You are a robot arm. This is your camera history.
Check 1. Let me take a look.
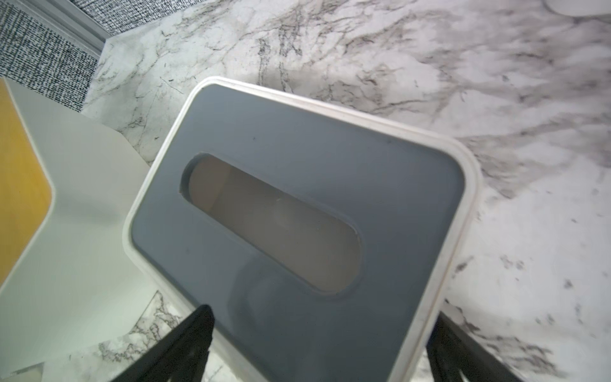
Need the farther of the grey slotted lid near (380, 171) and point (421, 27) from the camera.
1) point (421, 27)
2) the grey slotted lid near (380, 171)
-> 1)
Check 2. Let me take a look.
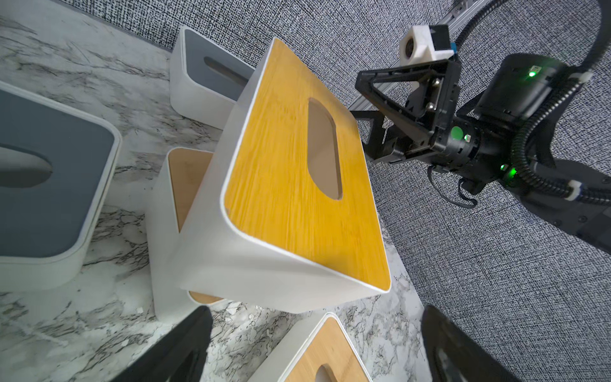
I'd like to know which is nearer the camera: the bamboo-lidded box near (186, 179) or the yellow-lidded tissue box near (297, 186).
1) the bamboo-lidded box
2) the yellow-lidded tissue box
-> 2)
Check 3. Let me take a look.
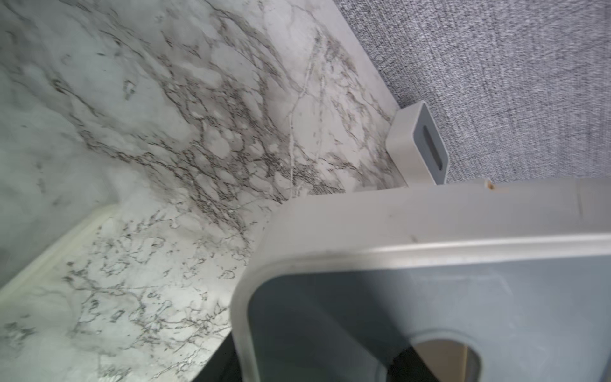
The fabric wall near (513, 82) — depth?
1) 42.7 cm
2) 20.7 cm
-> 1)
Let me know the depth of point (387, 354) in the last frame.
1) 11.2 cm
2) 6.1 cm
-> 2)
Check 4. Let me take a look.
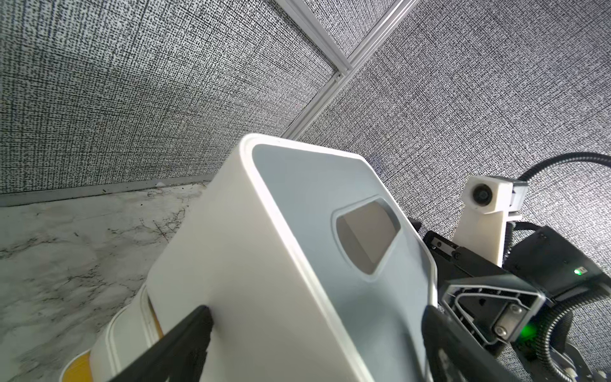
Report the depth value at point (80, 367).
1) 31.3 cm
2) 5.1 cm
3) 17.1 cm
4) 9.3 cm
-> 3)
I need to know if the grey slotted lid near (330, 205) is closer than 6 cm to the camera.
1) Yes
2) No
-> 2)
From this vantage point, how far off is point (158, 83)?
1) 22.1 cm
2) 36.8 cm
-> 2)
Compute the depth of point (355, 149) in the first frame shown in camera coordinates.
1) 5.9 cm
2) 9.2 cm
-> 2)
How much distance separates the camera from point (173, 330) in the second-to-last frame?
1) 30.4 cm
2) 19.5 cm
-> 2)
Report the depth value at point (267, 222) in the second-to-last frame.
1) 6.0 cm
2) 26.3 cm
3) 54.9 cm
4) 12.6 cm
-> 2)
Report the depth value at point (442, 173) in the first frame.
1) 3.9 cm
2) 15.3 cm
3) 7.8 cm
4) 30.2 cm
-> 3)
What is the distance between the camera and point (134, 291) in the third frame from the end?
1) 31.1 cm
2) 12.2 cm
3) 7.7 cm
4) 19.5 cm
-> 4)
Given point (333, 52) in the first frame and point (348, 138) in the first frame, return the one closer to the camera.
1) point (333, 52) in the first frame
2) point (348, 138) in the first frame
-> 2)
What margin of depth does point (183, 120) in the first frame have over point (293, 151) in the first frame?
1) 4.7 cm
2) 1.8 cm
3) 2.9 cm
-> 3)
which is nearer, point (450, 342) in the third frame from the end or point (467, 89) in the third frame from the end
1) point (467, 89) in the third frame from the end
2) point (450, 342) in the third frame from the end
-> 2)
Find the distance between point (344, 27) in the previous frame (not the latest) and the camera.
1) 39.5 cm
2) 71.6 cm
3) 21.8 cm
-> 1)
